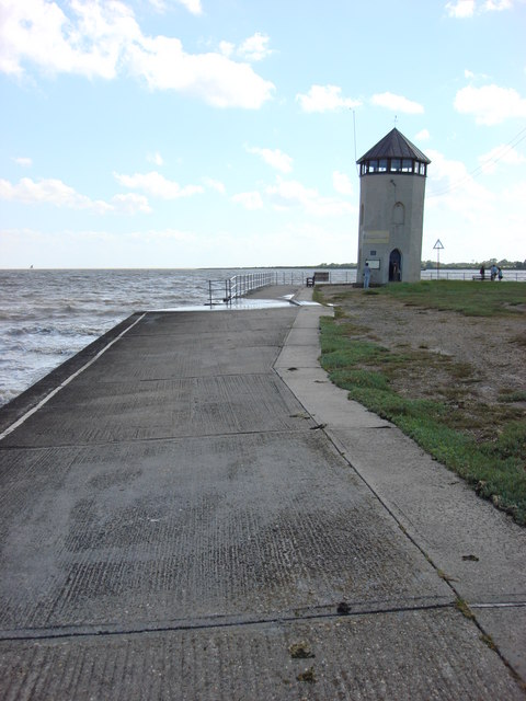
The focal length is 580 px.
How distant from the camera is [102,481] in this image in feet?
15.6

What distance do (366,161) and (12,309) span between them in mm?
24392

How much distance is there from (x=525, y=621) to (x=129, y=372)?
7.99 m

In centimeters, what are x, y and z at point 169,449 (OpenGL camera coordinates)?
(-89, -95, -557)

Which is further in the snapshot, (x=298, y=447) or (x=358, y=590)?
(x=298, y=447)

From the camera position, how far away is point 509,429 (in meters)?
5.92

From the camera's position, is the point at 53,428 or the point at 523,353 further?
the point at 523,353

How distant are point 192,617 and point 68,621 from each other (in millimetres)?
607

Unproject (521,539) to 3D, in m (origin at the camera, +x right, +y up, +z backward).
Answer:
(1.59, -1.16, -3.59)

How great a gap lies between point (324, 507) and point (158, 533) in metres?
1.16

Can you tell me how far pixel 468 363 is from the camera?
33.3ft

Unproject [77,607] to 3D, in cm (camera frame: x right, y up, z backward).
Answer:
(-95, -131, -297)

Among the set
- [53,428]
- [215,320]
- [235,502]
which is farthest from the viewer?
[215,320]

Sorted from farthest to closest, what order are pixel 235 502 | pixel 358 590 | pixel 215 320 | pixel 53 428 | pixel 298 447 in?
pixel 215 320 > pixel 53 428 > pixel 298 447 > pixel 235 502 > pixel 358 590

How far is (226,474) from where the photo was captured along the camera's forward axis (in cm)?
481

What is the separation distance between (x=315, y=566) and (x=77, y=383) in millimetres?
6742

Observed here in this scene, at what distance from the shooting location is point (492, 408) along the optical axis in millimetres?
6984

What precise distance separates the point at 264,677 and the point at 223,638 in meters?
0.32

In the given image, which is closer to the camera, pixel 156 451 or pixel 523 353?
pixel 156 451

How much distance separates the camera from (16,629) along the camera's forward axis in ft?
9.21

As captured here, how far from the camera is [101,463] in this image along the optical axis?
5.22m

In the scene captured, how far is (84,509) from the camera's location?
4176 mm

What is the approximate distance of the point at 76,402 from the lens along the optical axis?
7859 millimetres
